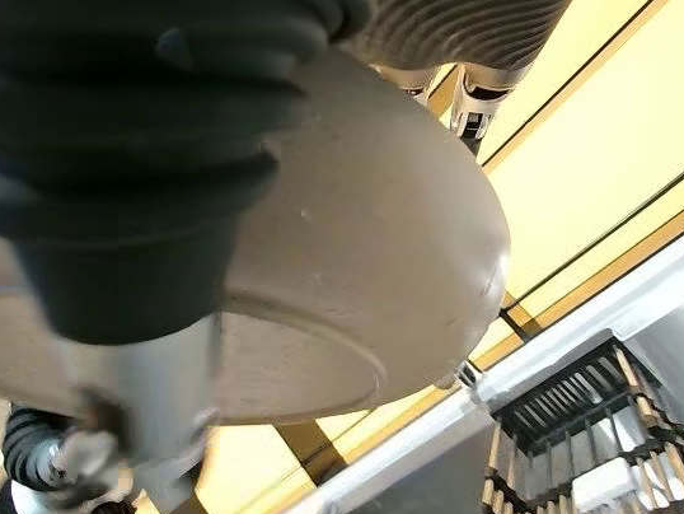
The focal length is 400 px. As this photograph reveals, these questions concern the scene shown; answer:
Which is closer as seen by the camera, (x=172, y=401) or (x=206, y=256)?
(x=206, y=256)

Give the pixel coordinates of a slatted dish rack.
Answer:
(585, 448)

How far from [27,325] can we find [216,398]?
0.086 metres

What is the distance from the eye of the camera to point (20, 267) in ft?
0.232

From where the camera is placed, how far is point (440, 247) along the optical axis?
10.5cm

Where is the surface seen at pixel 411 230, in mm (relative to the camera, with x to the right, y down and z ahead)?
(17, -6, 101)

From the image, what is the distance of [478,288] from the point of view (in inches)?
4.65

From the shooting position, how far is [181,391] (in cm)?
11.2

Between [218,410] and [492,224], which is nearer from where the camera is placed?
[492,224]

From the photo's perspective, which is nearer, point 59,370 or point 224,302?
point 224,302

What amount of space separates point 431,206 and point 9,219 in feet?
0.270

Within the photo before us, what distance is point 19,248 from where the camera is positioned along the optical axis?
66 millimetres

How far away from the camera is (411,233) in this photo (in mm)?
101

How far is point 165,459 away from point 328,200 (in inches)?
4.72

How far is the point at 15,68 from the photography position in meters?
0.046

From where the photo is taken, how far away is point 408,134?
9.2 centimetres

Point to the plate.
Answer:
(362,276)

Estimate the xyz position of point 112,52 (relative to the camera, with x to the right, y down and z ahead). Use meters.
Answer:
(-0.026, -0.023, 0.047)

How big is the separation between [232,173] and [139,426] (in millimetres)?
99
